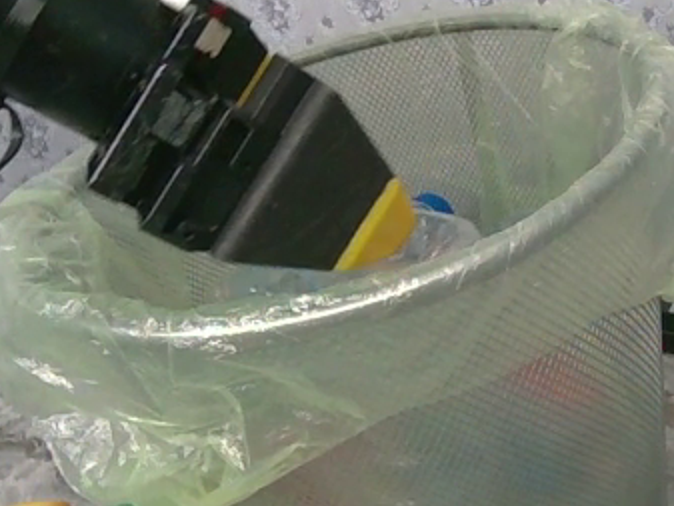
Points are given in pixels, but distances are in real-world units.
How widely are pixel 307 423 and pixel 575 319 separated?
0.091 m

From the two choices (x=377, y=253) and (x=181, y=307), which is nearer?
(x=377, y=253)

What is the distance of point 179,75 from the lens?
0.755 feet

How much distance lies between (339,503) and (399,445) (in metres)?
0.038

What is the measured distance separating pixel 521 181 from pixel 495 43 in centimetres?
8.0

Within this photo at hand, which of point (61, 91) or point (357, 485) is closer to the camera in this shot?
point (61, 91)

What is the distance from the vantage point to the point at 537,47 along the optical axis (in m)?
0.376

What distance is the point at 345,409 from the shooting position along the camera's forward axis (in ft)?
0.782

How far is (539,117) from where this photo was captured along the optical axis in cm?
39.6

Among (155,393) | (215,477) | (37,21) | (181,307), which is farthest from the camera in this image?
(181,307)

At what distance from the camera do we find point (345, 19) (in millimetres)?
769

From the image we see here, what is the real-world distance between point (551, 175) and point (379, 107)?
0.105 meters

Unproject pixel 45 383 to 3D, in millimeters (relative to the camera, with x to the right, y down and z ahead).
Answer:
(-94, 43, 274)

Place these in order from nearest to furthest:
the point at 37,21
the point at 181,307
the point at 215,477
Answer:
the point at 37,21
the point at 215,477
the point at 181,307

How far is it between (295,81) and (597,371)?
5.73 inches

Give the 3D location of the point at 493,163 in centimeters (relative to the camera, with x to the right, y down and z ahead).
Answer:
(8.9, -5.1, 43.7)

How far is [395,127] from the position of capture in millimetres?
446

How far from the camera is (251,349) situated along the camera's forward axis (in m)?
0.223

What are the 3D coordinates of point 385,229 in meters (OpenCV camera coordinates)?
(0.016, -0.008, 0.246)

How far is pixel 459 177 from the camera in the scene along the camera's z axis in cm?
45.2

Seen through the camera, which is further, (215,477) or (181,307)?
(181,307)

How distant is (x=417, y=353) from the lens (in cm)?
22.6

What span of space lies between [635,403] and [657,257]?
0.070 metres
